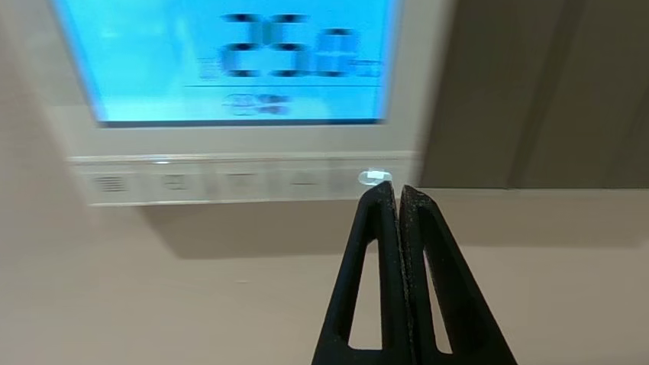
Guess how far point <291, 260> is from the lens.
[A] 11.0 cm [B] 18.1 cm [C] 6.6 cm
B
In this image, is point <333, 233> over 30 cm away from the camera?
[A] No [B] Yes
A
The panel at <234, 142> closer than 5 cm to the lens?
[A] Yes [B] No
B
Say how far point <501, 104> is from the panel at <234, 142>.
[A] 6.6 cm [B] 48.1 cm [C] 24.8 cm [D] 12.7 cm
A
Estimate the distance between the camera and point <330, 105>.
[A] 100.0 cm [B] 23.8 cm [C] 11.6 cm [D] 48.8 cm
C
Work out how far point <108, 240> is from the camera's viewpoint.
[A] 33.1 cm [B] 16.8 cm
B
